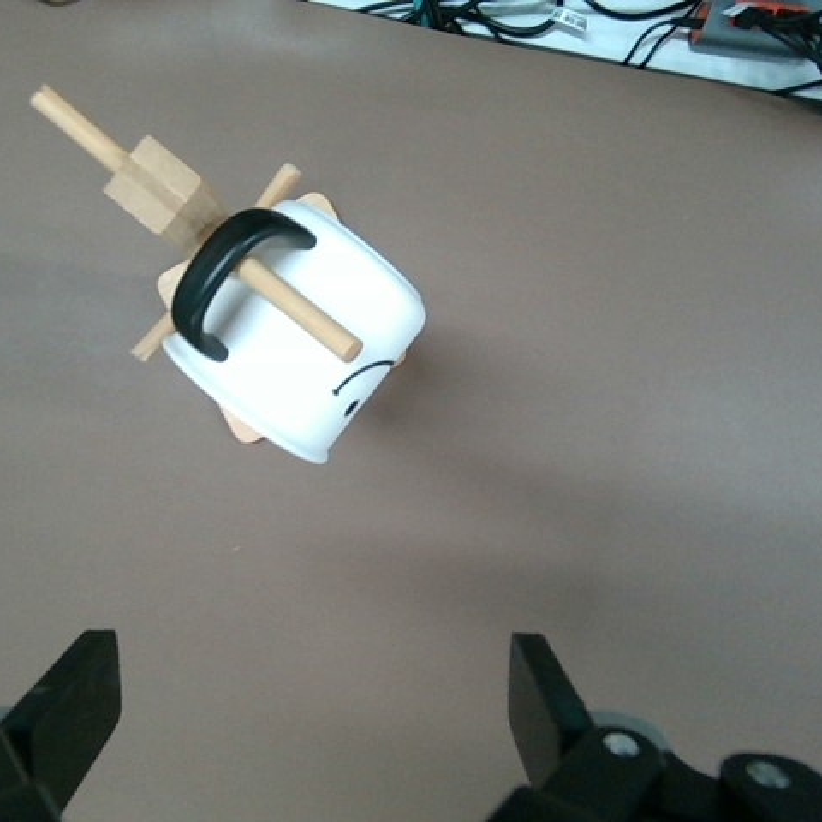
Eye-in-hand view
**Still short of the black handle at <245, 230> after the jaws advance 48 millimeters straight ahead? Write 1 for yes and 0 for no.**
1

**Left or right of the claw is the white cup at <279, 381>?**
left

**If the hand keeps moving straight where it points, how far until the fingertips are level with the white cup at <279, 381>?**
118 millimeters

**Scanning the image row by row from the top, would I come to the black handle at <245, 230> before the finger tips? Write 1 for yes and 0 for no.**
1

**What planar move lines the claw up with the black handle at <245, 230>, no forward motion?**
30 millimeters left, 124 millimeters up

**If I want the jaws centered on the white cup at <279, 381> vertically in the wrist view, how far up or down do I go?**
68 millimeters up

